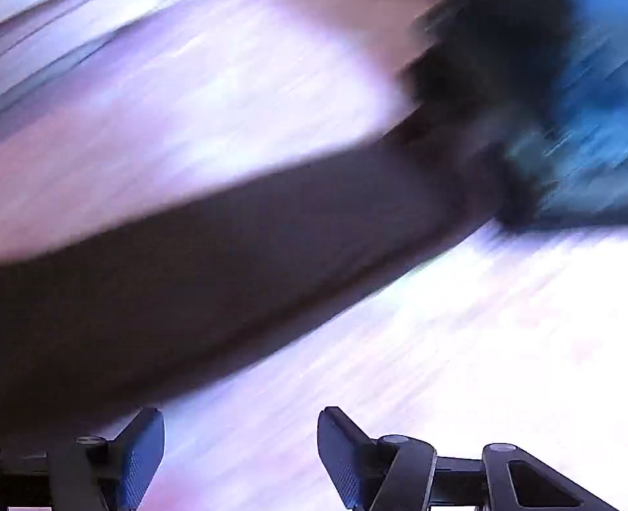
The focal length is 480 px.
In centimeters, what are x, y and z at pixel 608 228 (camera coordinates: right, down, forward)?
(23.4, -2.6, 34.0)

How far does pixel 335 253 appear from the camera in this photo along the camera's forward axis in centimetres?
32.5

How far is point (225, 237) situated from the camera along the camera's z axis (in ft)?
1.10

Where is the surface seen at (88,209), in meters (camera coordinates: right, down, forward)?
(-0.179, -0.040, 0.367)

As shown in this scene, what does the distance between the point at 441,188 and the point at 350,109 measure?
127mm

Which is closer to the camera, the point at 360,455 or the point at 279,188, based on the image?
the point at 360,455

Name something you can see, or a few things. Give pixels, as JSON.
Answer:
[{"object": "pink sheet", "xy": [498, 370]}]

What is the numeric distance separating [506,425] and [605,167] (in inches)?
8.41

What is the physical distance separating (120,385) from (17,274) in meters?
0.14

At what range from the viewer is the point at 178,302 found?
30.1 centimetres

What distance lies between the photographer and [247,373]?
0.876ft

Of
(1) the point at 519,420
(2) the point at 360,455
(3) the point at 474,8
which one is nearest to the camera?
(2) the point at 360,455

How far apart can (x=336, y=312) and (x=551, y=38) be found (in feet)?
0.82

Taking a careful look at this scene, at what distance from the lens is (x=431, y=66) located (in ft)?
1.39

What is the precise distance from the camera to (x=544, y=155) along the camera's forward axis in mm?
334

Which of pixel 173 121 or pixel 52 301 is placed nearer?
pixel 52 301

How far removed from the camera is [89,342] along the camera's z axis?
0.28 metres

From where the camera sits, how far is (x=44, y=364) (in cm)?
27.2
